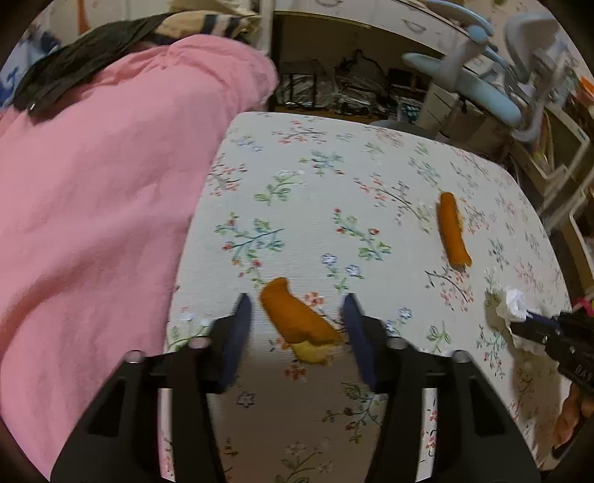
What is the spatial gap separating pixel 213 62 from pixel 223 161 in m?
0.265

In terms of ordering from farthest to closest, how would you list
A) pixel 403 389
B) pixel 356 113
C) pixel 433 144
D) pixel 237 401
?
pixel 356 113, pixel 433 144, pixel 237 401, pixel 403 389

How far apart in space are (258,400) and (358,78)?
1.512 m

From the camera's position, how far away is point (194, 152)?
191 millimetres

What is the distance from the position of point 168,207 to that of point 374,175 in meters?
0.181

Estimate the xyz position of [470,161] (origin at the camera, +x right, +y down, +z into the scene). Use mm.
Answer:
(274, -125, 265)

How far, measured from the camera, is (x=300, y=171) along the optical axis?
0.191 m

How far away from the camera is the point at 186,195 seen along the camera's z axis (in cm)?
16.6

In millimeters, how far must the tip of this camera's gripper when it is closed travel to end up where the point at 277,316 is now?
15

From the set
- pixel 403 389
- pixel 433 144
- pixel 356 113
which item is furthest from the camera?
pixel 356 113

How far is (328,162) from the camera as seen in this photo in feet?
0.668

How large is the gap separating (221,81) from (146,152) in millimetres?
203

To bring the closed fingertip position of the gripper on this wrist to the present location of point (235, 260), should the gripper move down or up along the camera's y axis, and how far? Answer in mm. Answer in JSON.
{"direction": "up", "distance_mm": 23}

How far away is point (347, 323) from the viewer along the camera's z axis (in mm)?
111

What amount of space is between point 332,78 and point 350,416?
1.484 m

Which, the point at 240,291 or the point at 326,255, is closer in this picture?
the point at 240,291

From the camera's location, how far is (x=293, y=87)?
1054 millimetres

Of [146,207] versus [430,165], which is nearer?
[146,207]

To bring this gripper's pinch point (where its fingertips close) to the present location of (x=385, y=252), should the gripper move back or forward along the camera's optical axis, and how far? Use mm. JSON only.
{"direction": "forward", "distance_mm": 26}

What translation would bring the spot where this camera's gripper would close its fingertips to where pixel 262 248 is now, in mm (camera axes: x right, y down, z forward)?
(-21, -30, 16)

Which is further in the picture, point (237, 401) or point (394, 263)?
point (394, 263)

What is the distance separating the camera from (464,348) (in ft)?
0.390

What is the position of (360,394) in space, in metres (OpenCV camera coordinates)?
(0.036, 0.085, 0.103)

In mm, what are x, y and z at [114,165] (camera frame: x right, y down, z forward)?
(-141, -59, 128)

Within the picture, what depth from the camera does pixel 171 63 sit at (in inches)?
10.54

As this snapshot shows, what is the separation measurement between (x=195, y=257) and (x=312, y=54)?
60.74 inches

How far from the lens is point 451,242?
6.36 inches
